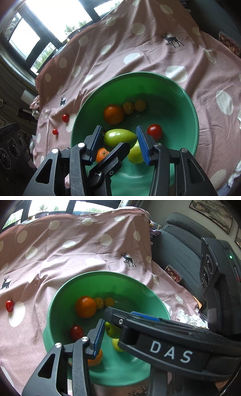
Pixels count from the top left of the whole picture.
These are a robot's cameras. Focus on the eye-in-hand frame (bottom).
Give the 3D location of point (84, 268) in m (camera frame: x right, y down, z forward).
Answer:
(-0.115, -0.096, 0.265)

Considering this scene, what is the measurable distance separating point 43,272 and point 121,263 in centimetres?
32.6

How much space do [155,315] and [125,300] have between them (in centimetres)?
8.3

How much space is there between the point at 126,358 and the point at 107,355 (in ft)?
0.125

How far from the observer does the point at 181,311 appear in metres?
0.318

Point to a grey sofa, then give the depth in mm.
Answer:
(180, 249), 508 mm

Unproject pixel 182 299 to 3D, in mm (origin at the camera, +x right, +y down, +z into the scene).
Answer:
(363, 7, 455)

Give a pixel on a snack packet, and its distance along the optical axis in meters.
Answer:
(173, 273), 0.476 meters

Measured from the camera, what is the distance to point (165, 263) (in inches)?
20.69

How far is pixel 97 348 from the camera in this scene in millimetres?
71

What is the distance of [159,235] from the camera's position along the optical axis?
58.1cm

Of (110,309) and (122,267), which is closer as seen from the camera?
(110,309)

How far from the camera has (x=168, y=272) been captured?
0.493 m

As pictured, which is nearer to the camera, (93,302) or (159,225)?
(93,302)

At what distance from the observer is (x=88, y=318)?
18.3 cm

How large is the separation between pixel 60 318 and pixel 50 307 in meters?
0.029

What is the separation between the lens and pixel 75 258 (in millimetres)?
317

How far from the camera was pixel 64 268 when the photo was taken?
10.20 inches

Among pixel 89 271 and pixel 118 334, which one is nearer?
pixel 118 334
